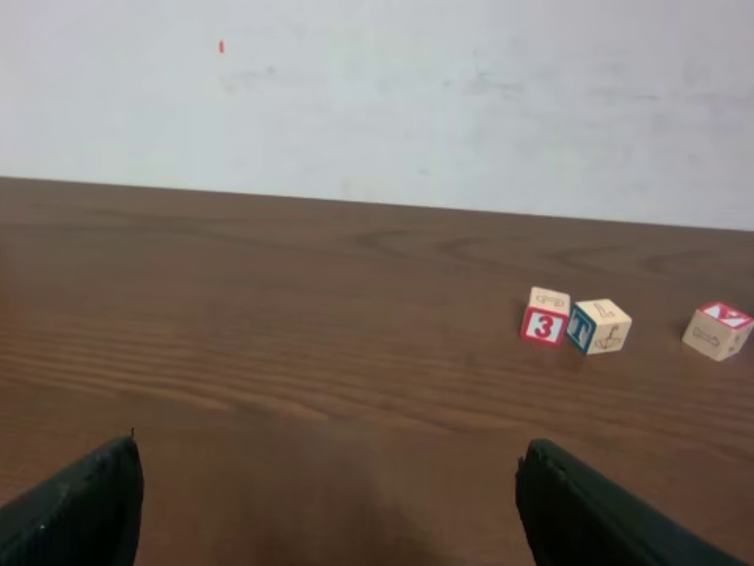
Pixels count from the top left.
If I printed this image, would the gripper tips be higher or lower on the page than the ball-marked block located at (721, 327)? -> lower
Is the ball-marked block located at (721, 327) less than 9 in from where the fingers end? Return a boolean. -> false
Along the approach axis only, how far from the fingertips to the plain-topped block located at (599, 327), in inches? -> 9.9 in
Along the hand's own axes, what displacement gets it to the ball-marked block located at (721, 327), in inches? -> right 11.5 in, down 4.8 in and forward 10.0 in
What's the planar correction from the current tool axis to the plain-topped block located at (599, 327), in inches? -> right 7.8 in and down 4.8 in
